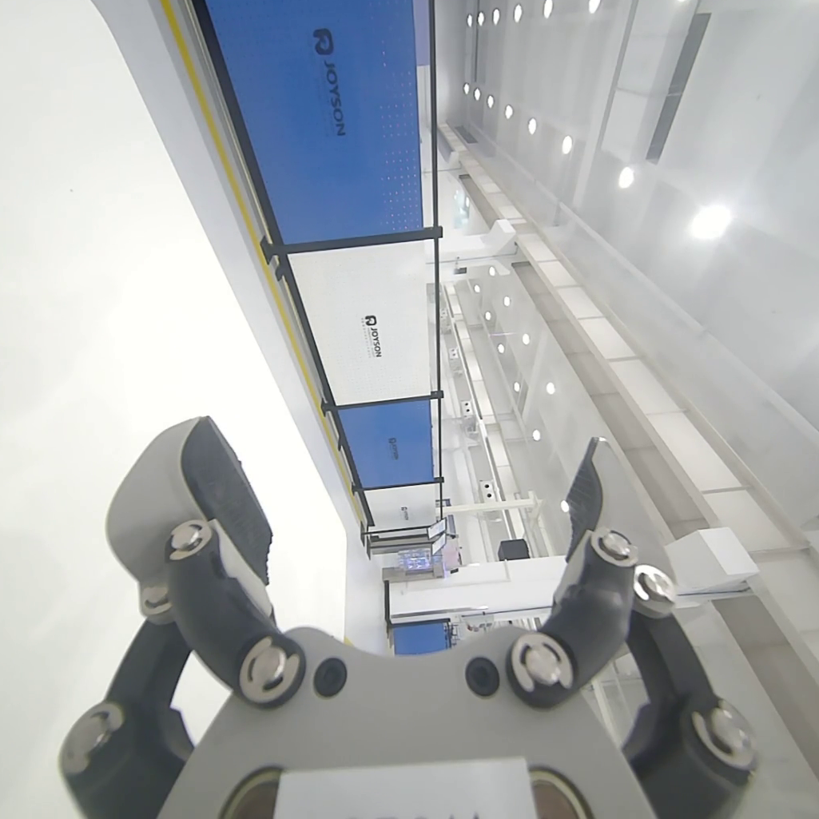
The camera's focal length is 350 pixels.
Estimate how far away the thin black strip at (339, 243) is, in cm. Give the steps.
Physical span: about 93.8 cm
Opposite edges: (271, 251), (442, 232)
Span in the image = sqrt((442 - 271)^2 + (251 - 232)^2) = 172 px
Distance from the camera = focal length * physical span / span in the image = 350 * 93.8 / 172 = 190.9 cm
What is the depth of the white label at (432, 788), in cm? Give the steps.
Physical span: about 3.5 cm
Opposite edges: (279, 788), (530, 788)
Span in the image = 530 - 279 = 251 px
Distance from the camera = focal length * physical span / span in the image = 350 * 3.5 / 251 = 4.9 cm
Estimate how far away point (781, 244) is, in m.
3.42
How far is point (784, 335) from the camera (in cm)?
350.4
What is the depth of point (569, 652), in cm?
6.4
